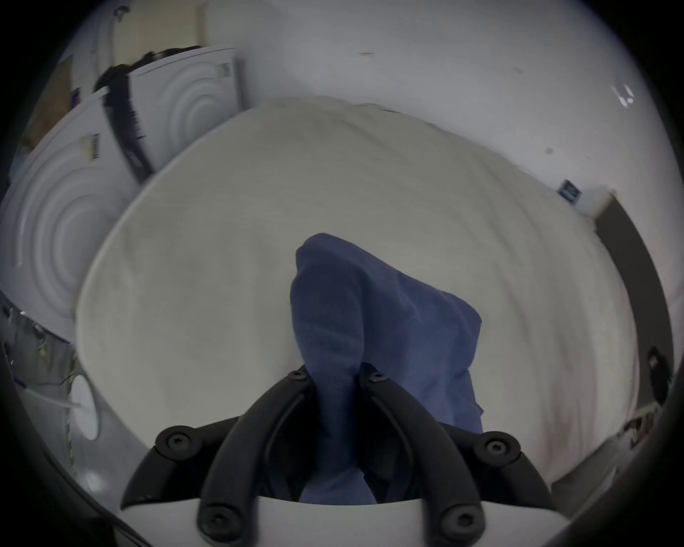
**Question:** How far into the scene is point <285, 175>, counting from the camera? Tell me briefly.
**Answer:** I'd say 13.4 inches.

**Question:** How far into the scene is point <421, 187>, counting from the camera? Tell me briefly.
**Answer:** I'd say 13.9 inches.

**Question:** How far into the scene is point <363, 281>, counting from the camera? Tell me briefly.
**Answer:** I'd say 5.0 inches.

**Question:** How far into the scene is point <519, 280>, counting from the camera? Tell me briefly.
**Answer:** I'd say 10.6 inches.

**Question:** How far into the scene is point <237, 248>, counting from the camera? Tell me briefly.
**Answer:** I'd say 10.1 inches.

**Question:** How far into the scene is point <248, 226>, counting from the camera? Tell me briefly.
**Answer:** I'd say 10.8 inches.

